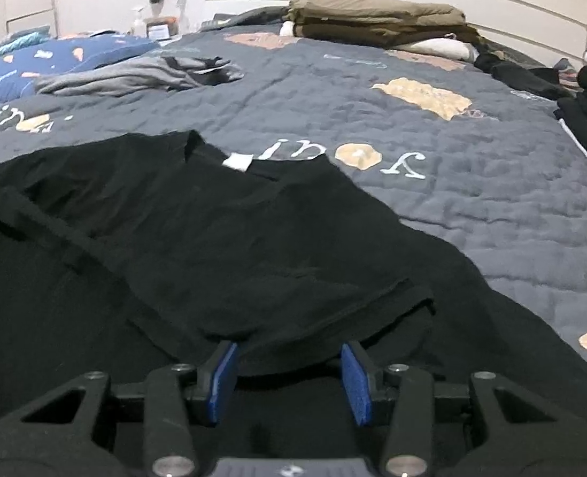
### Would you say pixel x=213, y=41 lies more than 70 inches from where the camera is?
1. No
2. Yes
1

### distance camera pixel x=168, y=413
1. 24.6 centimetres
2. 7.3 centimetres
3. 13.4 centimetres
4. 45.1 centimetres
2

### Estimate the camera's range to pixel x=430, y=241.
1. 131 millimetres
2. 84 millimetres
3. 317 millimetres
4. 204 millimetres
3

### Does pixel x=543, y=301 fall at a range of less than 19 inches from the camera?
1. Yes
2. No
1

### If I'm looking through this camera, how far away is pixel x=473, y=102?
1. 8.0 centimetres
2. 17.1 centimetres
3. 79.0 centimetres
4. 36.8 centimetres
3

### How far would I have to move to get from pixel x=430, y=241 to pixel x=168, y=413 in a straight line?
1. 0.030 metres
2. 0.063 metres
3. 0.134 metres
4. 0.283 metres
4

